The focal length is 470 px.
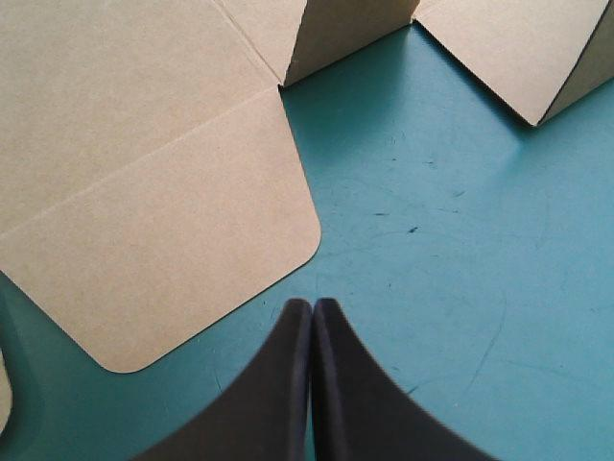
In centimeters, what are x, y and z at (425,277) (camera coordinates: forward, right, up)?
(23.4, 5.9, -3.4)

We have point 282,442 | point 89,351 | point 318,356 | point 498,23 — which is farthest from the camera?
point 498,23

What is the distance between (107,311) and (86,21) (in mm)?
186

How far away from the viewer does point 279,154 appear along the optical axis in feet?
0.859

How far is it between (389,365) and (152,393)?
0.353 feet

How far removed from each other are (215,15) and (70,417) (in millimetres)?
237

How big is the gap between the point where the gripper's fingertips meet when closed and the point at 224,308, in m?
0.115

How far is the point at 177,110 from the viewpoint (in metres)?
0.274

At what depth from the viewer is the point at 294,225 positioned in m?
0.245

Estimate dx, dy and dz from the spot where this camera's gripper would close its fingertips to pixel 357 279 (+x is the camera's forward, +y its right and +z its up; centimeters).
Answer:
(11.1, 2.4, -0.3)

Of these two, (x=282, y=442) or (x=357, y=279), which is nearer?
(x=282, y=442)

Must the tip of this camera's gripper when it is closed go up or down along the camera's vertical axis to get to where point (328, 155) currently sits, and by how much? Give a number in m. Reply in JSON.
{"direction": "up", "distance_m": 0.062}

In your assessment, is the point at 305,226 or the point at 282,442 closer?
the point at 282,442

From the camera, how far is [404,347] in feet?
0.725

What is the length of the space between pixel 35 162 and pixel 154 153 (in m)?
0.064

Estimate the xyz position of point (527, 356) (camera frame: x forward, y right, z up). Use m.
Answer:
(0.219, 0.101, -0.068)

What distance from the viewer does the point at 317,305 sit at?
11.4 centimetres

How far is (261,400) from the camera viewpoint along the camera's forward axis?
0.075 metres

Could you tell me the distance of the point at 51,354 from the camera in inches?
8.70

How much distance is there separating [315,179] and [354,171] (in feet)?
0.072

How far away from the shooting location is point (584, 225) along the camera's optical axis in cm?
24.3

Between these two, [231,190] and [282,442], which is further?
[231,190]

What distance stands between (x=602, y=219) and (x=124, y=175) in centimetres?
25.1

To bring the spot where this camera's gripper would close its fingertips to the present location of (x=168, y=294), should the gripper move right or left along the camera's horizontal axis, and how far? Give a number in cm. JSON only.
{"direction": "left", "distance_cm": 6.8}

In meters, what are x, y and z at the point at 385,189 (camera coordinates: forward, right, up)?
(0.253, 0.042, 0.010)

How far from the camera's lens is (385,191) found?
0.253 meters

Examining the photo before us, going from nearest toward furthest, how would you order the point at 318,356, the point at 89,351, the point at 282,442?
1. the point at 282,442
2. the point at 318,356
3. the point at 89,351
